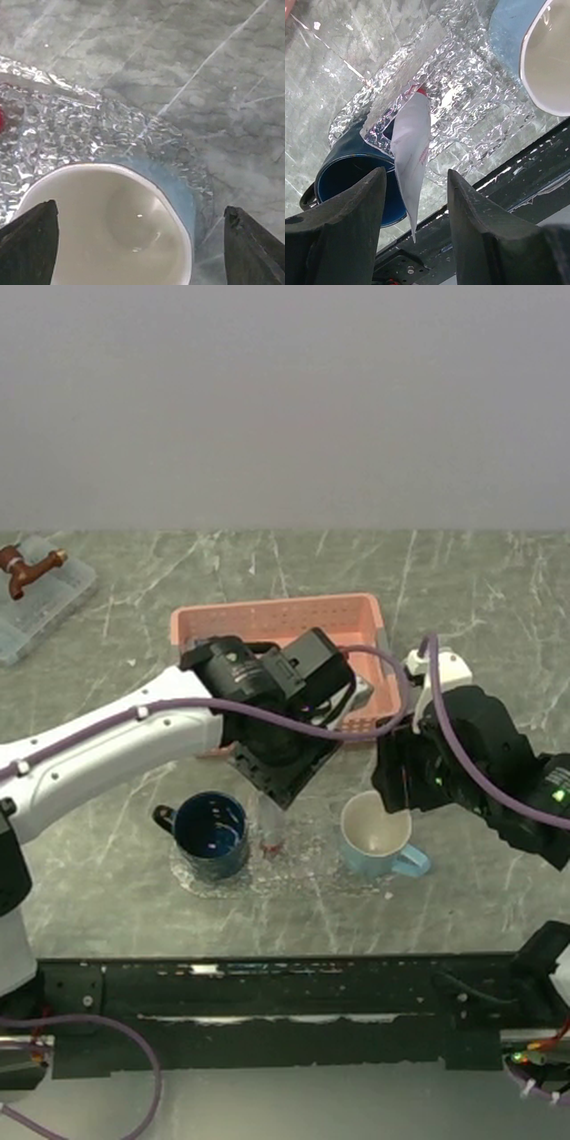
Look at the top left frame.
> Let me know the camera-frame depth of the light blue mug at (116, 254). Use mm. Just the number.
318
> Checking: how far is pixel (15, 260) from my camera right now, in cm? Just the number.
10.5
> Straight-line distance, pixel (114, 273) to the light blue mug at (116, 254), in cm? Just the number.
3.0
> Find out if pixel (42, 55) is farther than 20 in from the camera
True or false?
False.
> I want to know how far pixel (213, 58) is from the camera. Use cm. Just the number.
31.2
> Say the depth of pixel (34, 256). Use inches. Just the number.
4.8
